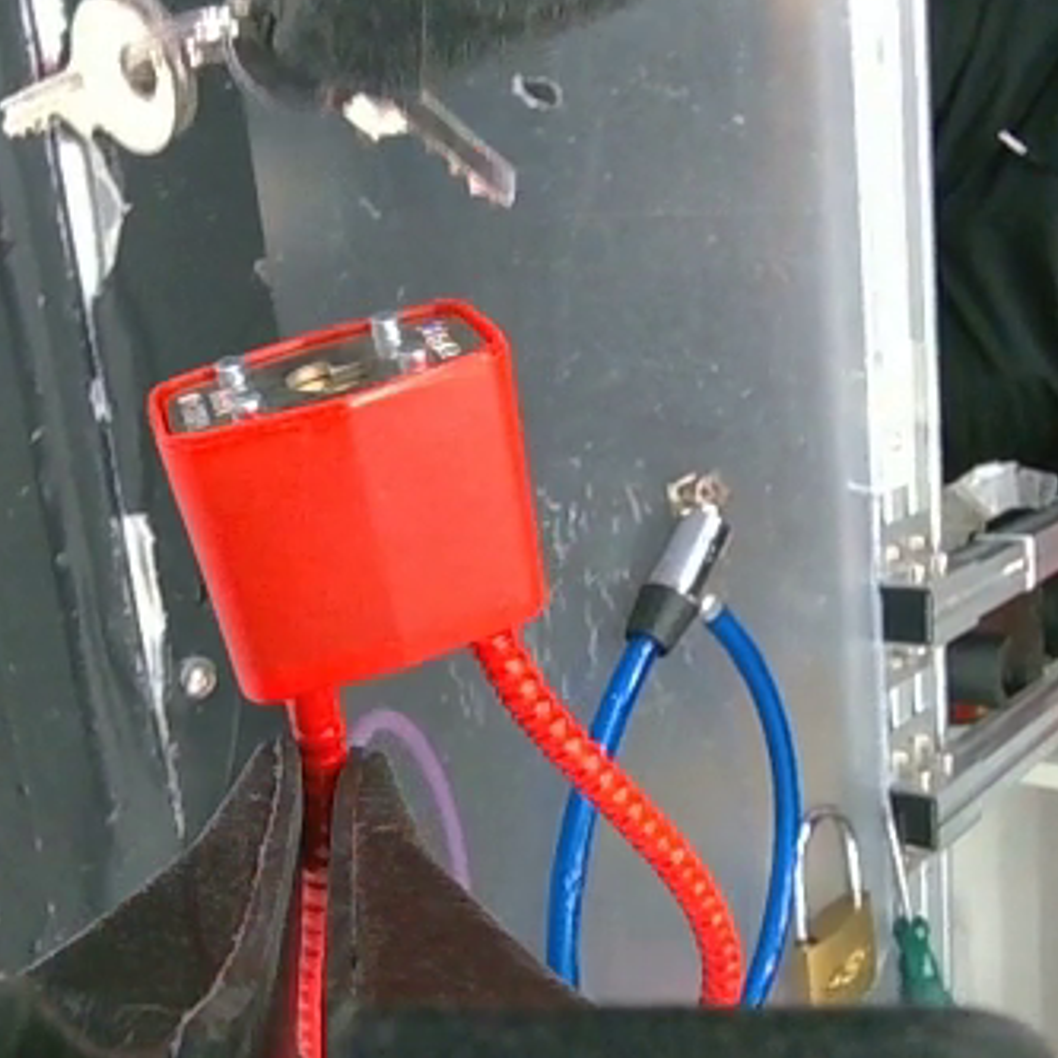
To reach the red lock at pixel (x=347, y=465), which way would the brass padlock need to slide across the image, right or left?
left
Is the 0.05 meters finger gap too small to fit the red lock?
No.
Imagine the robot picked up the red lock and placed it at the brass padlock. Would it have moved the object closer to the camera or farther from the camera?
farther
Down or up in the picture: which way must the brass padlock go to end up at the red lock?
up
